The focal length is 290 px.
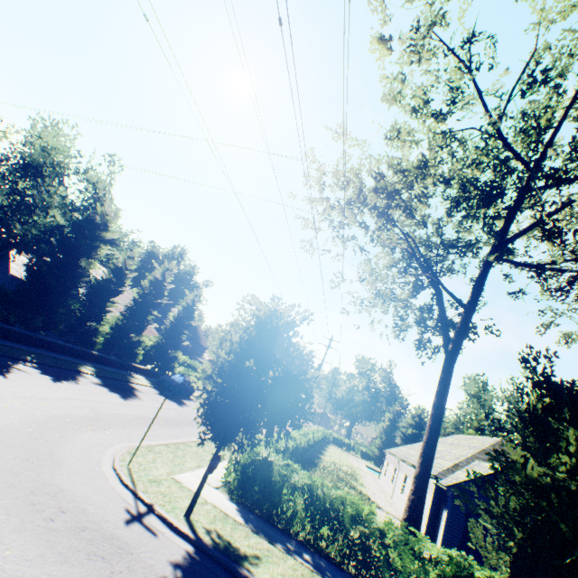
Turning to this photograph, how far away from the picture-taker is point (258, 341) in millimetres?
8453

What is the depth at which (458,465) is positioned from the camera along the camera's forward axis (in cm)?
1820

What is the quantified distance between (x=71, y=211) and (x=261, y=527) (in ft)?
78.0

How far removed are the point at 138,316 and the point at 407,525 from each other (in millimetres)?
24834

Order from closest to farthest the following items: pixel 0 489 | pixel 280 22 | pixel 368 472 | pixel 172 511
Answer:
1. pixel 280 22
2. pixel 0 489
3. pixel 172 511
4. pixel 368 472

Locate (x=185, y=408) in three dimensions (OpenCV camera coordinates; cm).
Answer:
(-786, 910, 2197)

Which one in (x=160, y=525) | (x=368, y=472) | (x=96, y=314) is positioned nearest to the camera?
(x=160, y=525)

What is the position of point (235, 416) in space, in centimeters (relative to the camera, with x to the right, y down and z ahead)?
(-151, 359, 812)

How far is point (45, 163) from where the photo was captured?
19.1 meters

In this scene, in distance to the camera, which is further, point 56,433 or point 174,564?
point 56,433

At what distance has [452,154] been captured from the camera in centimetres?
1201

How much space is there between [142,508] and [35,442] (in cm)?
344

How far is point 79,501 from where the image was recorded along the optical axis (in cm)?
616

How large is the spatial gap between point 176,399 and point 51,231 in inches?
649

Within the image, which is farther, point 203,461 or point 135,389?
point 135,389

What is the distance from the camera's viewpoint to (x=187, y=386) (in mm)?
27359

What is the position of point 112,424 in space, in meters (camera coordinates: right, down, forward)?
(-7.05, 5.43, 11.55)

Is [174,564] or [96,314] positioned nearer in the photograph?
[174,564]

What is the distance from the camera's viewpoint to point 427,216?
18625 mm

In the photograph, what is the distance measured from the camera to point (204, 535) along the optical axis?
695 cm

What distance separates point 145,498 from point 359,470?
35828 millimetres

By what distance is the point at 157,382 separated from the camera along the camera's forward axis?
83.7ft

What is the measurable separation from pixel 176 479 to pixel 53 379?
8983mm
